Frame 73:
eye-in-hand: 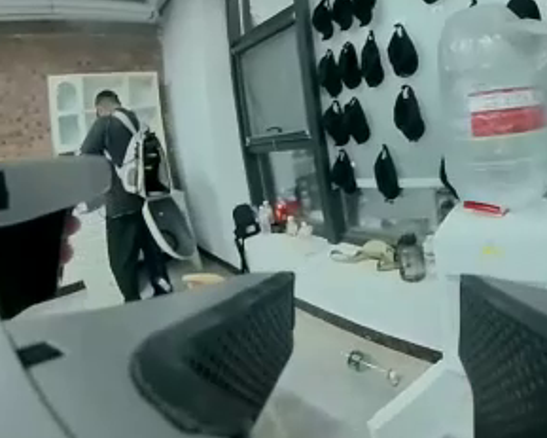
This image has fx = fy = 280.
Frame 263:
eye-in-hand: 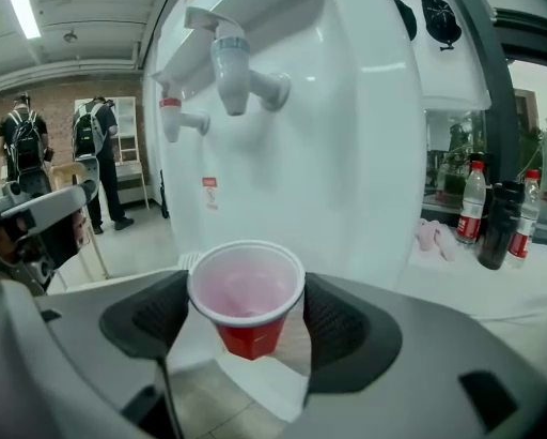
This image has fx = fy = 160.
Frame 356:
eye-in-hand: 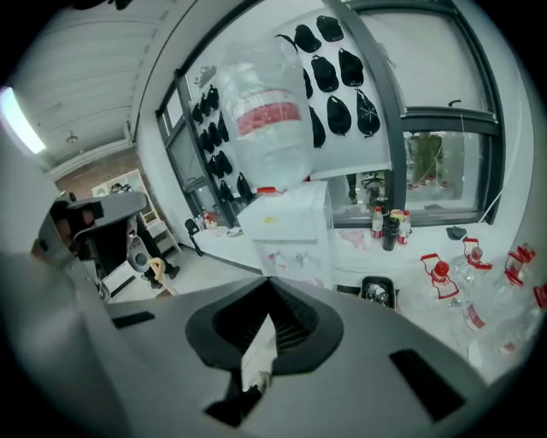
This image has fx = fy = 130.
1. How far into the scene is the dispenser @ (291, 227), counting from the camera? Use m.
0.37
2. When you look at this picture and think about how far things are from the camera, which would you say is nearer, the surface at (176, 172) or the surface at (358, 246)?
surface at (358, 246)
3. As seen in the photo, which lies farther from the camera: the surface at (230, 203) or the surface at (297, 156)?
surface at (230, 203)
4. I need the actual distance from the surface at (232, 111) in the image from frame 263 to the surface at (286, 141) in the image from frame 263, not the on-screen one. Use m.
0.05
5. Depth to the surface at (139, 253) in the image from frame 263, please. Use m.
1.02
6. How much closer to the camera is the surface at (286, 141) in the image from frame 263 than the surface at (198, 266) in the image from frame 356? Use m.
1.60
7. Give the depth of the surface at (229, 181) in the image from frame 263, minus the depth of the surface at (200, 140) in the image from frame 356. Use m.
-1.04
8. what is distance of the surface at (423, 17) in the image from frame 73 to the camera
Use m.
0.95
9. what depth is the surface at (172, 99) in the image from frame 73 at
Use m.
2.87
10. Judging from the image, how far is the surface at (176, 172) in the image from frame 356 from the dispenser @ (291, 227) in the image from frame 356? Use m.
2.23
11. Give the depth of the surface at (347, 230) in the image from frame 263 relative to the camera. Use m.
0.10
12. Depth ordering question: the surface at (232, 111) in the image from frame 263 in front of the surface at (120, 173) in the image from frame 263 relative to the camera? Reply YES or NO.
YES
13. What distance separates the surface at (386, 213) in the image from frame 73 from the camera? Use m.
1.57
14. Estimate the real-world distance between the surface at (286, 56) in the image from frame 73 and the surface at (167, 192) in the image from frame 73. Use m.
1.16
